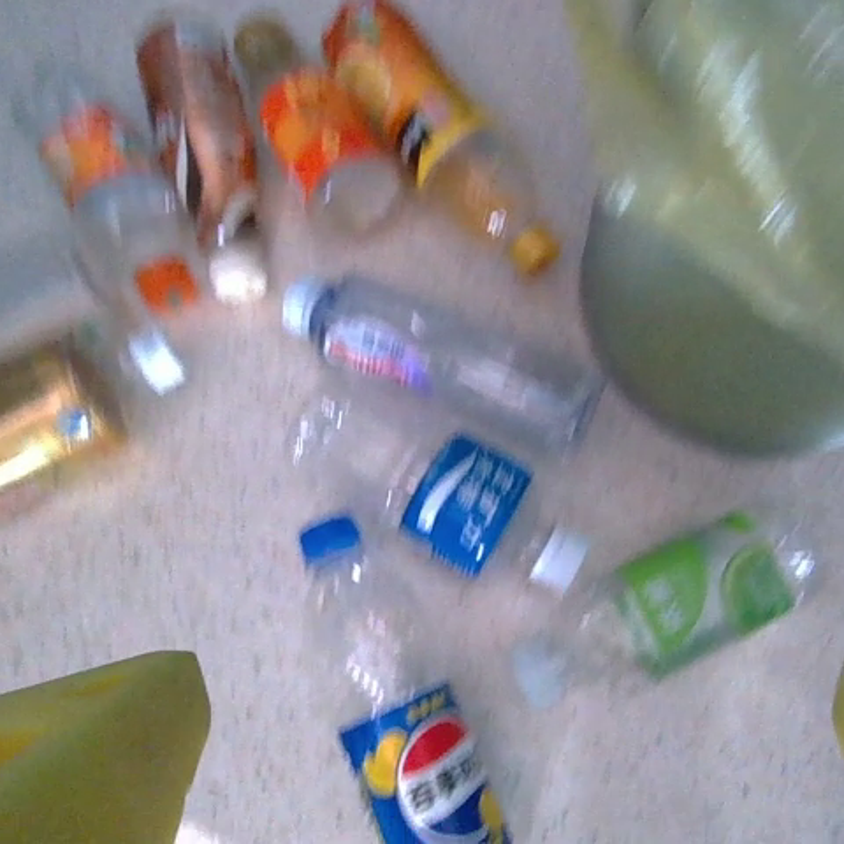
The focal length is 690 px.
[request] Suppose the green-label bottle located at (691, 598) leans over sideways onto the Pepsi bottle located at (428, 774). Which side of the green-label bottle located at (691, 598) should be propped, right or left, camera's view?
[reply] left
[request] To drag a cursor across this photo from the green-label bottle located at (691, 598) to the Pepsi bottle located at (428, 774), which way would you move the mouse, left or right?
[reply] left
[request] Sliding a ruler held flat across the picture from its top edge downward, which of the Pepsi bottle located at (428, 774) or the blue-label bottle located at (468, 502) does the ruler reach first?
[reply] the blue-label bottle
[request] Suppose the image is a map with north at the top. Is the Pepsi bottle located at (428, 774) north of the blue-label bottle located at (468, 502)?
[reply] no
